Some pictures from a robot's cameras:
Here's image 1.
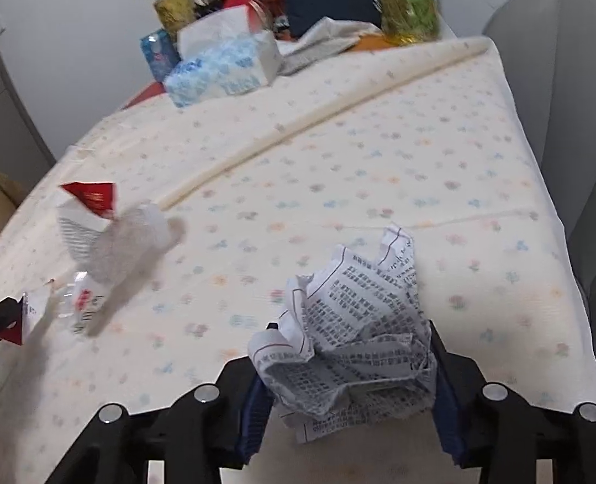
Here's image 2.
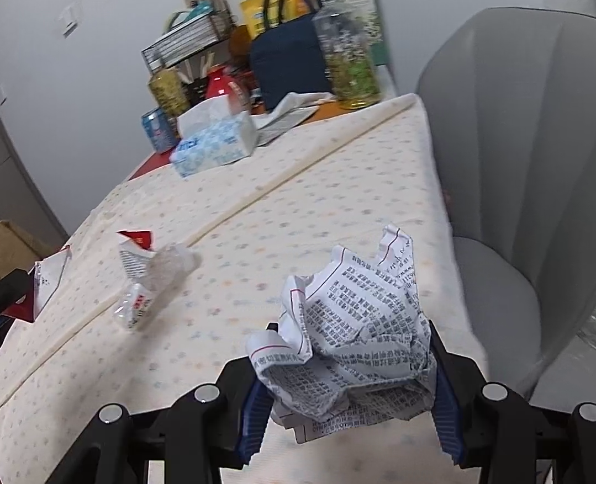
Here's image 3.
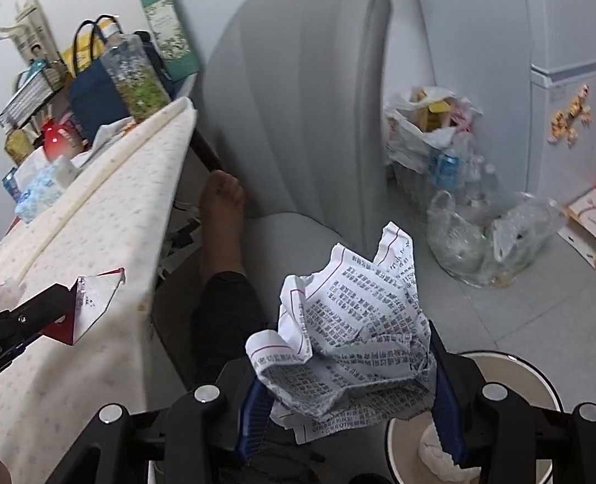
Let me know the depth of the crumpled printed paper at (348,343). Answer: Approx. 9.3 centimetres
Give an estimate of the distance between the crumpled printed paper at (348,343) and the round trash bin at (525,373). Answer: Approx. 42.6 centimetres
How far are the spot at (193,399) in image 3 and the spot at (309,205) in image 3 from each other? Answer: Approx. 61.0 centimetres
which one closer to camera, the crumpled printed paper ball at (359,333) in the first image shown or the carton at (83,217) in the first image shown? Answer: The crumpled printed paper ball
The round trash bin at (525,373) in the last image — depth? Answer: Approx. 36.3 centimetres
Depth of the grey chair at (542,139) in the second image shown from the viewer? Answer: Approx. 40.8 centimetres
